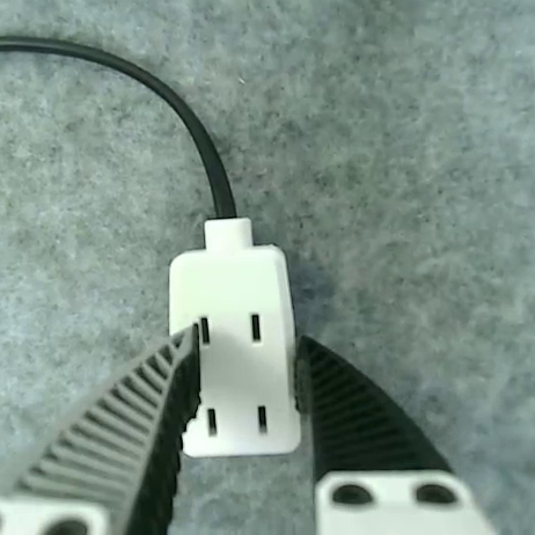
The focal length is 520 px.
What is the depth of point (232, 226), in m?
0.12
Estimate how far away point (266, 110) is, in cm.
13.7
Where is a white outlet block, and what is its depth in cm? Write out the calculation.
Location: (232, 293)
Edges: (225, 220), (240, 454)
Size in pixels = sqrt((240 - 225)^2 + (454 - 220)^2) = 234 px
Real size: about 5.5 cm
Distance from the camera = focal length * real size / size in pixels = 520 * 5.5 / 234 = 12.2 cm
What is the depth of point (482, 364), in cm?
14.8
